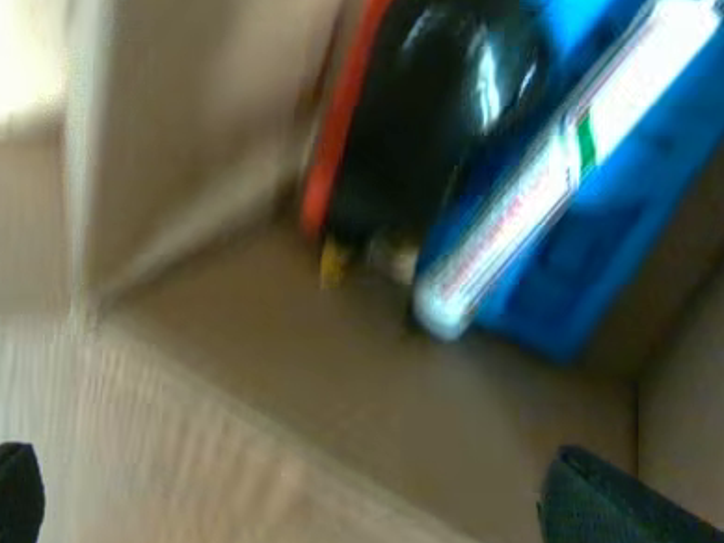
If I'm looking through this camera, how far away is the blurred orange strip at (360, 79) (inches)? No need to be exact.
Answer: It's roughly 7in from the lens.
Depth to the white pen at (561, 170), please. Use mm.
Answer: I'd estimate 146mm.
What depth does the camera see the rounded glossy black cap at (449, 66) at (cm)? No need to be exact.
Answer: I'd say 15cm.
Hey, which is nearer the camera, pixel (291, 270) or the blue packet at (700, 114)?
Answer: I'd say the blue packet at (700, 114).
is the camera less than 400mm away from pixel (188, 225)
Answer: Yes.
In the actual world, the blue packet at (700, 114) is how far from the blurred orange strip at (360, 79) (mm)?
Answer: Looks like 82mm.
